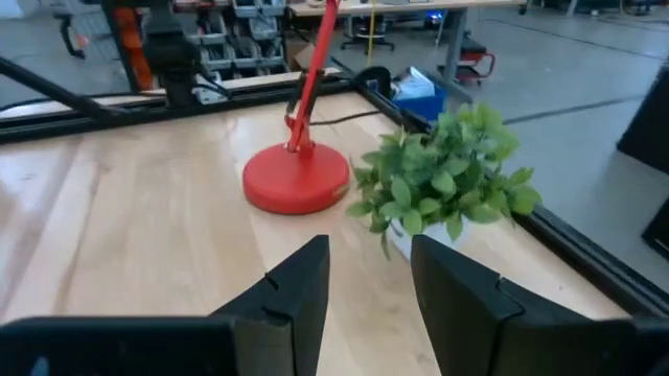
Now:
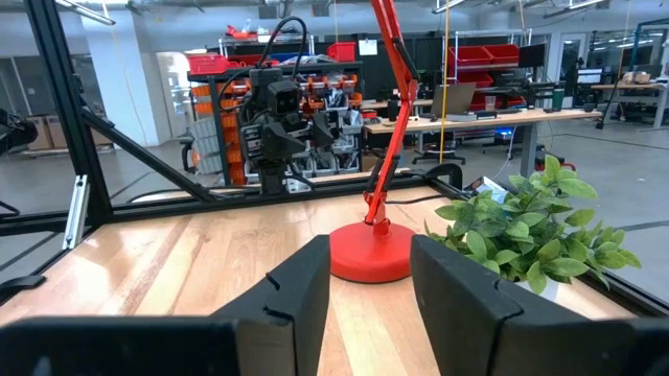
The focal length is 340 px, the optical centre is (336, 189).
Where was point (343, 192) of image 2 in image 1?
[265, 101]
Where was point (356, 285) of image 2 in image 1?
[282, 217]
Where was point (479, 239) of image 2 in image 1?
[404, 187]
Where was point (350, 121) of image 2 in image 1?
[271, 1]
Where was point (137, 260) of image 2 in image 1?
[17, 200]
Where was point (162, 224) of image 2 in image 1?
[42, 148]
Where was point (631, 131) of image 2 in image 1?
[548, 18]
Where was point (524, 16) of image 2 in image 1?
out of view
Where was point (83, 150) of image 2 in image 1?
out of view
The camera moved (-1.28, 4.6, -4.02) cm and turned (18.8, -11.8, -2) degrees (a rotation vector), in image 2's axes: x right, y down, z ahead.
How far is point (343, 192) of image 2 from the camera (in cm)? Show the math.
Same point in image 1: (265, 101)
Lens distortion: small
Without the rotation = (265, 101) rotated by (-18.8, 11.8, 2) degrees = (339, 214)
Parallax in y = 214 - 192 = 22 px
Pixels from centre = 214 - 189 = 25 px
Depth = (focal length · move down - pixels from centre · move ahead) / parallax = (340 · 4.6 - 25 · (-4.02)) / 22 = (1564 - (-100.5)) / 22 = 1664.5 / 22 = 75.7 cm
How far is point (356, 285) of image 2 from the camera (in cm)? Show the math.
Same point in image 1: (282, 217)
Lens distortion: small
Without the rotation = (282, 217) rotated by (-18.8, 11.8, 2) degrees = (348, 335)
Parallax in y = 335 - 285 = 50 px
Pixels from centre = 335 - 189 = 146 px
Depth = (focal length · move down - pixels from centre · move ahead) / parallax = (340 · 4.6 - 146 · (-4.02)) / 50 = (1564 - (-586.92)) / 50 = 2150.92 / 50 = 43.0 cm
